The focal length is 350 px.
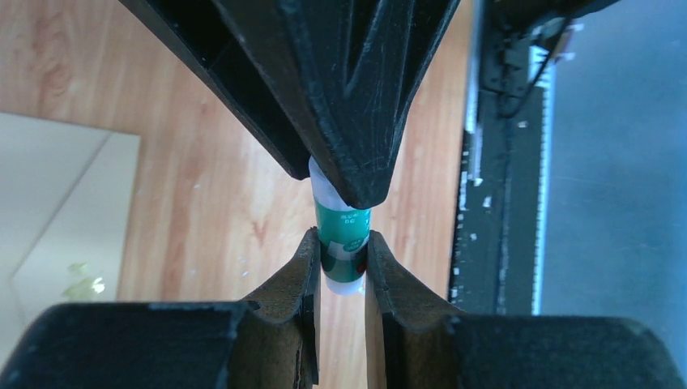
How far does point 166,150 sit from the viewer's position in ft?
0.901

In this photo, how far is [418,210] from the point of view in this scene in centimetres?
36.2

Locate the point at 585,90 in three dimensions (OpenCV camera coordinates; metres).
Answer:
(0.315, -0.144, 0.464)

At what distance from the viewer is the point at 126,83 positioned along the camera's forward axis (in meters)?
0.265

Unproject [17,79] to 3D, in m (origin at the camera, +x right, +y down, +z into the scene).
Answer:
(-0.231, -0.082, 0.241)

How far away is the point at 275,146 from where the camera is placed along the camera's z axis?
0.098m

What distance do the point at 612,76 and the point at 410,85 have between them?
0.556 m

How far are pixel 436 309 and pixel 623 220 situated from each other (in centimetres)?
55.5

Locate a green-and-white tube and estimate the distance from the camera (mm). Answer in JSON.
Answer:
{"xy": [343, 231], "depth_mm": 114}

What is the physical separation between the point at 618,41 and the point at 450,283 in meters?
0.434

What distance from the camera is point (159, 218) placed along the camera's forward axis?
0.892 feet

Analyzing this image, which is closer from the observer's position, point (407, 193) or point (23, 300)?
point (23, 300)

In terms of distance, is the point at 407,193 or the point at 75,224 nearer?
the point at 75,224

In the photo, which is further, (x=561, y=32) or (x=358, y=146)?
(x=561, y=32)

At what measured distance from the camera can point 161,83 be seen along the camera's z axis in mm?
274

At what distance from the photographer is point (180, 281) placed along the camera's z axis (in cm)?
27.6

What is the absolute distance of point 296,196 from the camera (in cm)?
31.4

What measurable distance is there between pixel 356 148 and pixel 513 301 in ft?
1.319
